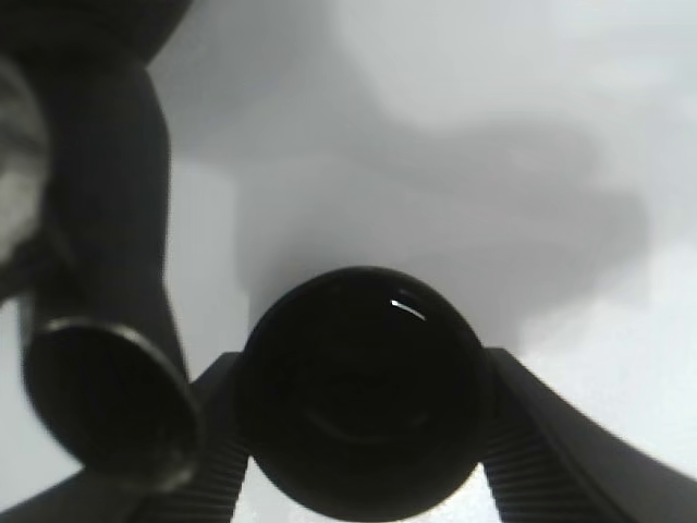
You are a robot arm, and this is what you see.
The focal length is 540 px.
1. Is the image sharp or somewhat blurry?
The image is somewhat blurry, with soft edges and little fine detail.
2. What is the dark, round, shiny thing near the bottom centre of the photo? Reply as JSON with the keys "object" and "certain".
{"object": "a glossy black rounded object", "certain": false}
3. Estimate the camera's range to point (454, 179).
about 5.0 in
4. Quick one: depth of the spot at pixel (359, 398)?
about 5.0 in
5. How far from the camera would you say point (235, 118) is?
about 4.8 in
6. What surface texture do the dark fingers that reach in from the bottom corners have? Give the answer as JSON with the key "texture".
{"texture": "ridged"}
